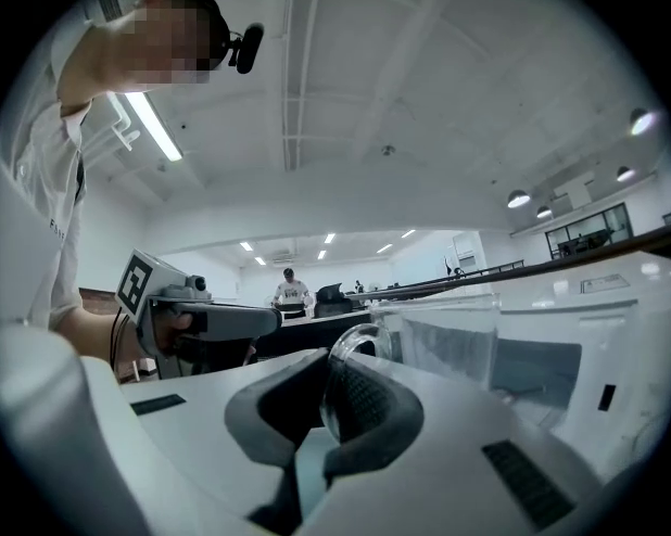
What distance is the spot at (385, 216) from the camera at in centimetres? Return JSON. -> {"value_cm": 301}
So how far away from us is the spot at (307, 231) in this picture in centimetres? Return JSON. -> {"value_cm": 267}
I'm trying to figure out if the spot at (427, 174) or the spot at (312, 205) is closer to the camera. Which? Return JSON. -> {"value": "spot at (312, 205)"}
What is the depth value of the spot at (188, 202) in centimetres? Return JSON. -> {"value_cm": 225}
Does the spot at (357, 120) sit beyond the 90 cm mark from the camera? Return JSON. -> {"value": true}
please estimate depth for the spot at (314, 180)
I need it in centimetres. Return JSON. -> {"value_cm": 274}
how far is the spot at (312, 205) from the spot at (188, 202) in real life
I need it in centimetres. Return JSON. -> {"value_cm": 231}
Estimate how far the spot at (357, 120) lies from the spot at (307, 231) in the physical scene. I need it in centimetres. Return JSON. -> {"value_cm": 199}
